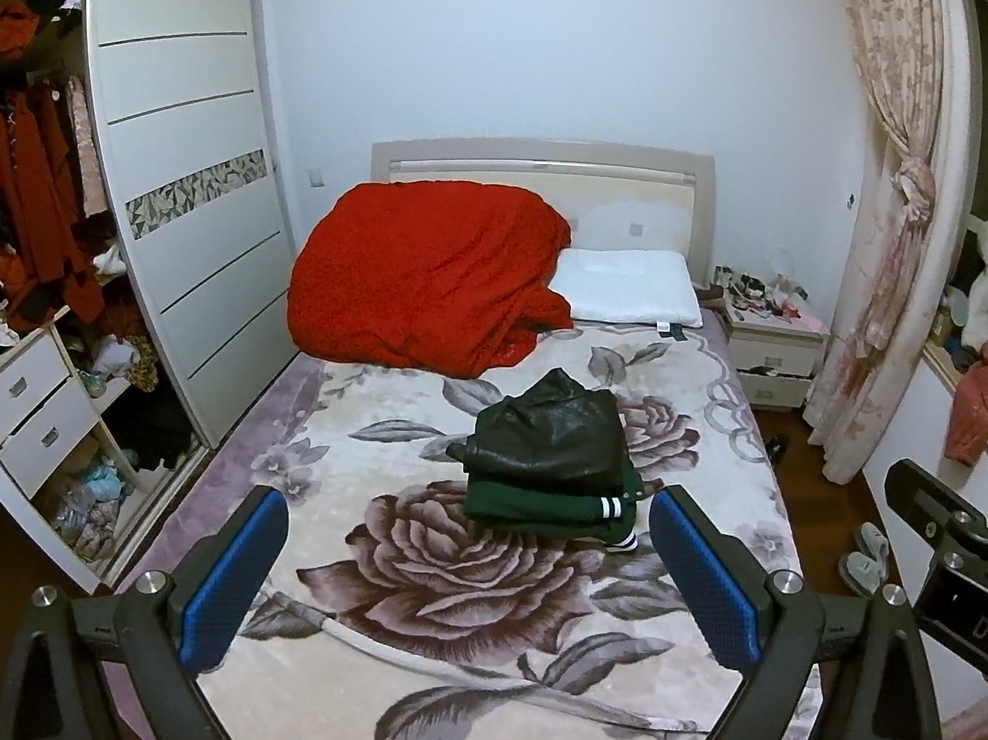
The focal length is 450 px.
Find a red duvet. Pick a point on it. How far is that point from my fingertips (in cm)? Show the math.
Where the fingertips would meet: pixel (458, 478), depth ≈ 13.1 cm
Red duvet: pixel (419, 272), depth ≈ 131.9 cm
Ahead = object depth - fingertip depth = 131.9 - 13.1 = 118.8 cm
Right of the fingertips ≈ -11.8 cm
Down from the fingertips ≈ -30.1 cm
Total distance = sqrt(ahead^2 + right^2 + down^2) = sqrt(118.8^2 + (-11.8)^2 + (-30.1)^2) = 123.1 cm
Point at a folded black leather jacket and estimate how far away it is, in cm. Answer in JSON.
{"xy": [550, 432], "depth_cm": 82.8}
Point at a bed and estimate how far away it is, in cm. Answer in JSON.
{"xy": [390, 590], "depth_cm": 72.2}
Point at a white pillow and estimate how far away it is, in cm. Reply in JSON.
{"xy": [628, 284], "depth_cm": 146.9}
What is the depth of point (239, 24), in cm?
129.2
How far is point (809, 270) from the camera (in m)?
1.505
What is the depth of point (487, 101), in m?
1.505
